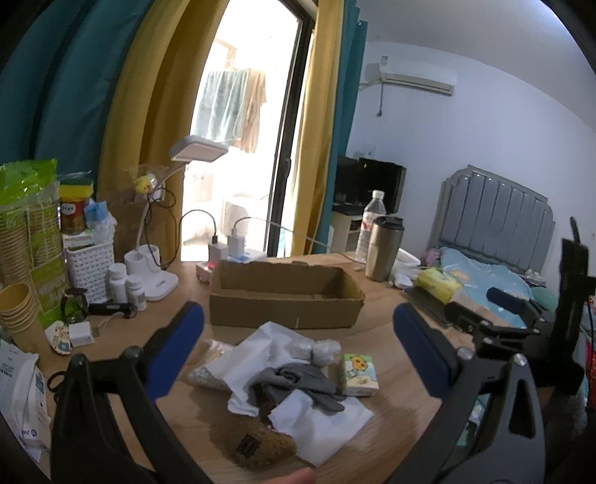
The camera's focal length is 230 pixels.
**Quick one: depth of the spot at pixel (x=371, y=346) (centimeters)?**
34.8 centimeters.

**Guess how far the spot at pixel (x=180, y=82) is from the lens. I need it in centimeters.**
44.5 centimeters.

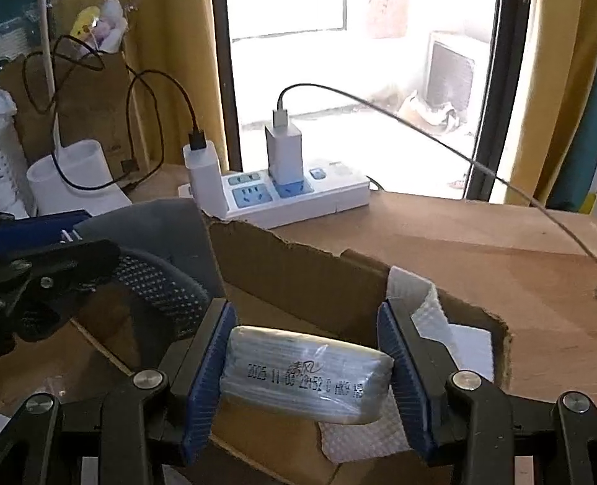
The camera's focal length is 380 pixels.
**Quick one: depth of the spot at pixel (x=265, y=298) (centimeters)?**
29.1 centimeters.

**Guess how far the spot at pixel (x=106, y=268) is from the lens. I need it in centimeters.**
16.0 centimeters.

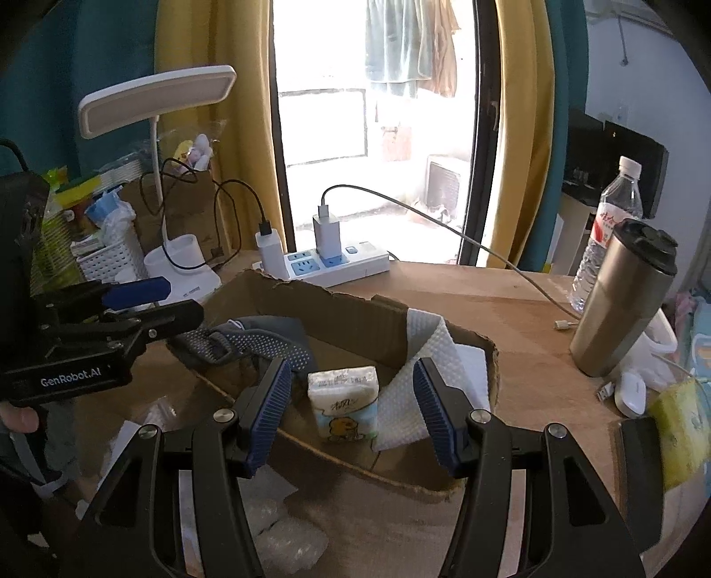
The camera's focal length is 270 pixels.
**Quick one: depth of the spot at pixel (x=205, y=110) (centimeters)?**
38.4 centimeters.

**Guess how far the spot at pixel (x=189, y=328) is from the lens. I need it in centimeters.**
14.4 centimeters.

